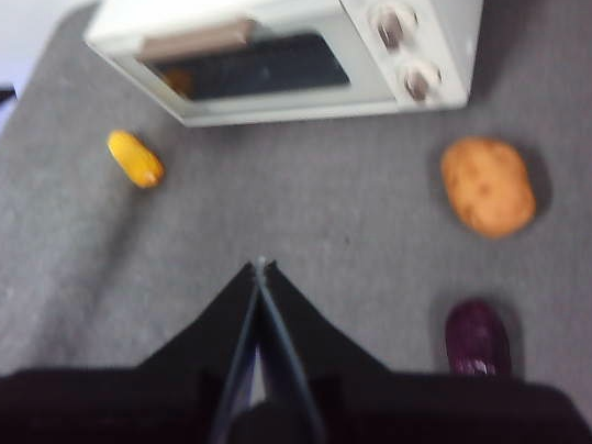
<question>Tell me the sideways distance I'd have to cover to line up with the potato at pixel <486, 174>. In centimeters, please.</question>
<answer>Something like 17.8 cm right.</answer>
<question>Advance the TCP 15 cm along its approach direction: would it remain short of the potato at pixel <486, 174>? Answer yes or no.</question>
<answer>Yes.</answer>
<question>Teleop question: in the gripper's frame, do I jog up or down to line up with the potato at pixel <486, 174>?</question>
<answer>It's down.</answer>
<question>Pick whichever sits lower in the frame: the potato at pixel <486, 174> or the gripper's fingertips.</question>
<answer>In the frame, the gripper's fingertips appear lower than the potato at pixel <486, 174>.</answer>
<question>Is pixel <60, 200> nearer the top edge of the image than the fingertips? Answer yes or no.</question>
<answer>Yes.</answer>
